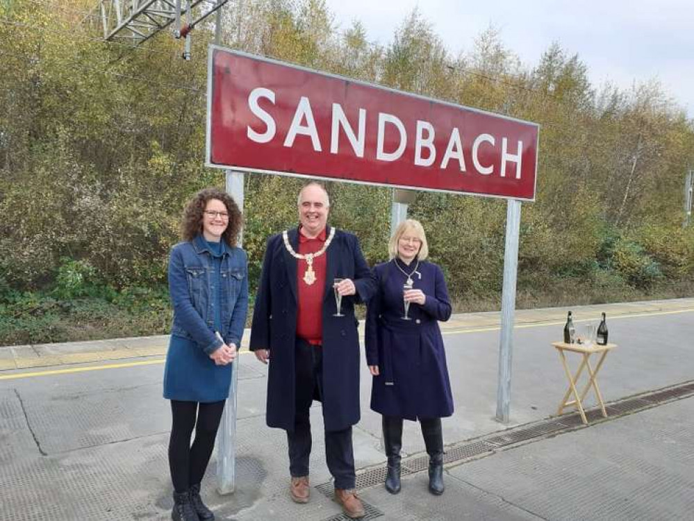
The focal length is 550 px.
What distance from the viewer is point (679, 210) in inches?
1000

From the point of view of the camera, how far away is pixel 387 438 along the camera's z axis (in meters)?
3.40

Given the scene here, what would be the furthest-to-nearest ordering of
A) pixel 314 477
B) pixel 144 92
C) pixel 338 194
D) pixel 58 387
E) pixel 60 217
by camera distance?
1. pixel 338 194
2. pixel 144 92
3. pixel 60 217
4. pixel 58 387
5. pixel 314 477

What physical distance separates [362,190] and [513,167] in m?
8.65

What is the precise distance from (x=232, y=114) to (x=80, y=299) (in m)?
7.60

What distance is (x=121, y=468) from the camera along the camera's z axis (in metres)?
3.51

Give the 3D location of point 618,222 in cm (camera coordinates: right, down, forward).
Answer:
(1159, -162, 2333)

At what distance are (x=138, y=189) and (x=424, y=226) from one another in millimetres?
7085

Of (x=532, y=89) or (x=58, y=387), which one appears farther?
(x=532, y=89)

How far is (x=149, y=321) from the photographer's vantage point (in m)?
8.67

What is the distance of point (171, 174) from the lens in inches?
414

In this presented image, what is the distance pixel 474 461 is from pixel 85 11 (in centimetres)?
1105

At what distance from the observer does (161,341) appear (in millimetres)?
7668

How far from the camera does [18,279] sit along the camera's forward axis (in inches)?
360

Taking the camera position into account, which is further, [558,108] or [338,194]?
[558,108]

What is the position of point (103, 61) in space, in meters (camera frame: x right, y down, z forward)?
(-4.46, -3.64, 10.01)

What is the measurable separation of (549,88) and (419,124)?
21739 mm

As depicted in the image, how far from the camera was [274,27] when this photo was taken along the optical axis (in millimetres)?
13414

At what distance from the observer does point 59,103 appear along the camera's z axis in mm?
9836

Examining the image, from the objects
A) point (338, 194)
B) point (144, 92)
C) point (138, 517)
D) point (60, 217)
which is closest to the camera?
point (138, 517)

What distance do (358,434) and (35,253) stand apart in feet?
23.3

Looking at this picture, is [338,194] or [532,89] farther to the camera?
[532,89]

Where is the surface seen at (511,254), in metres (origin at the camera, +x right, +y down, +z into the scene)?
(1.40, -0.05, 4.66)
